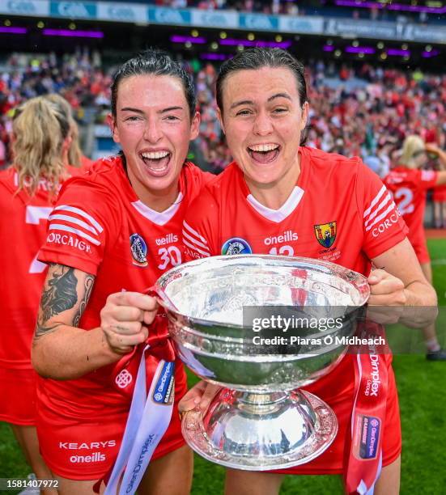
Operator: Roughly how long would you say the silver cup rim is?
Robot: 1.1 feet
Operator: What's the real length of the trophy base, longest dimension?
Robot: 0.8 feet
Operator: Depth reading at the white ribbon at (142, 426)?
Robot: 4.6 feet
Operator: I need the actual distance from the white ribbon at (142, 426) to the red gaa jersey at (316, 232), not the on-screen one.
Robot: 1.7 feet
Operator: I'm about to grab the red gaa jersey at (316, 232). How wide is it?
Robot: 1.4 feet
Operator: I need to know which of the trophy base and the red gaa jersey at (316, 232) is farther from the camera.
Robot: the red gaa jersey
